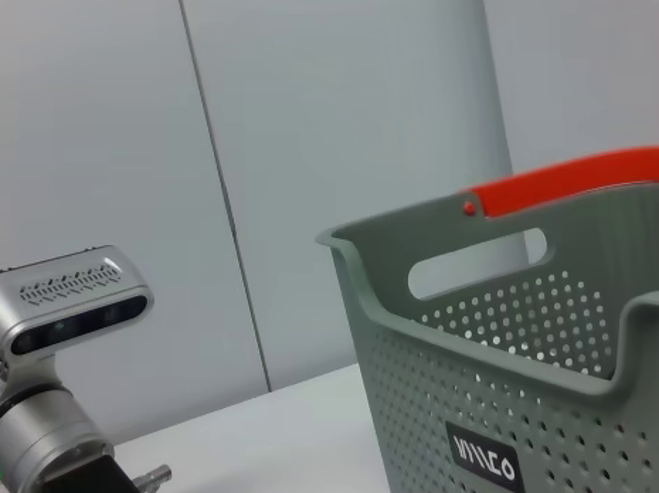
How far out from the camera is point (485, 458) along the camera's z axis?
39.3 cm

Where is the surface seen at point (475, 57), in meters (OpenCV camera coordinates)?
(0.160, -0.208, 0.945)

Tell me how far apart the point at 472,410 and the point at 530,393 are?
5.3 centimetres

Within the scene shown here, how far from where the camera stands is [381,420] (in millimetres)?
509

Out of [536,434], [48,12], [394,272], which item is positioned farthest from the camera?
[48,12]

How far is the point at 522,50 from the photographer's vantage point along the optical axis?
0.88 m

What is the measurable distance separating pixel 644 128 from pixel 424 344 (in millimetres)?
441

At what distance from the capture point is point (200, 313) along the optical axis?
0.88 metres

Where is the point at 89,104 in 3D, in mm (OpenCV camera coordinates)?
(-227, -135, 804)

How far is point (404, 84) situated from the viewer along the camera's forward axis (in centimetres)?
92.0

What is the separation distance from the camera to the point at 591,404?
1.020 ft

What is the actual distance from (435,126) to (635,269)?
0.37 meters

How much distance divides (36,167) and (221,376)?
28.2cm

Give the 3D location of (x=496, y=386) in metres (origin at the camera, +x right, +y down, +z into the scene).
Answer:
(0.069, 0.058, 0.362)

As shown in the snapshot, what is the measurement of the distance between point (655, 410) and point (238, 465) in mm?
485

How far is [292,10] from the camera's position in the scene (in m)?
0.86

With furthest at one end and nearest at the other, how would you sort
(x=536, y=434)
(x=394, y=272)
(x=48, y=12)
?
(x=48, y=12), (x=394, y=272), (x=536, y=434)

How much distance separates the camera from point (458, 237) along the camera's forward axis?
0.58 m

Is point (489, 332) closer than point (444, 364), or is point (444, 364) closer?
point (444, 364)

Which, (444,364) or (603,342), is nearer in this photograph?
(444,364)

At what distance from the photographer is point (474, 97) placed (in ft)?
3.12

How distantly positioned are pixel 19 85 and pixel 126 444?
350mm
